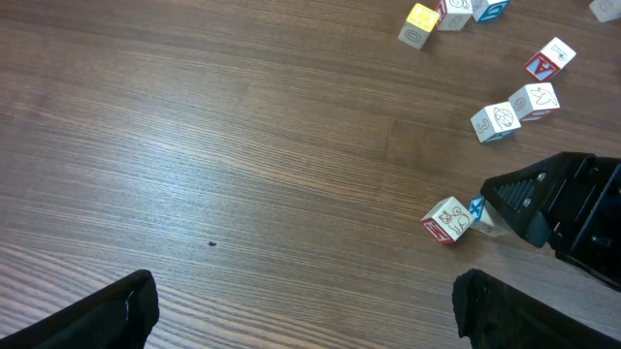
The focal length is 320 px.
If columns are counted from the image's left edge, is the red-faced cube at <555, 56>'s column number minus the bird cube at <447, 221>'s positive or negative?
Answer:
Positive.
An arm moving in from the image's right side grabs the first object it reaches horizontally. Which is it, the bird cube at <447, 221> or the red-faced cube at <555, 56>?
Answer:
The red-faced cube.
